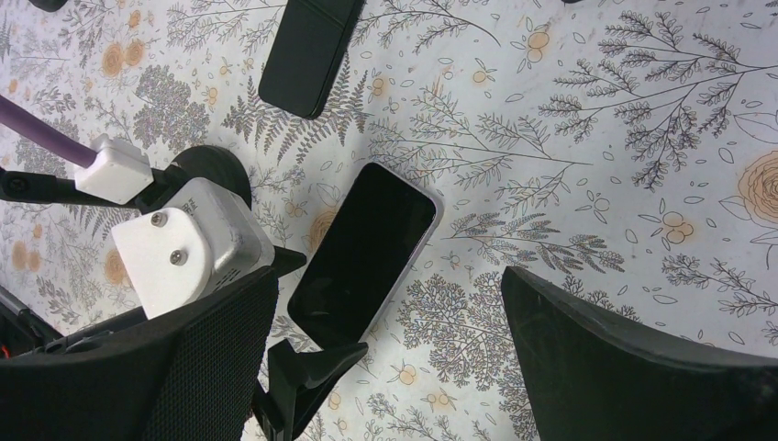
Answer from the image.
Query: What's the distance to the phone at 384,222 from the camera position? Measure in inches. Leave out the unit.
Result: 11.4
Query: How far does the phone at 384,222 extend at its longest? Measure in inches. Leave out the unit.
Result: 5.7
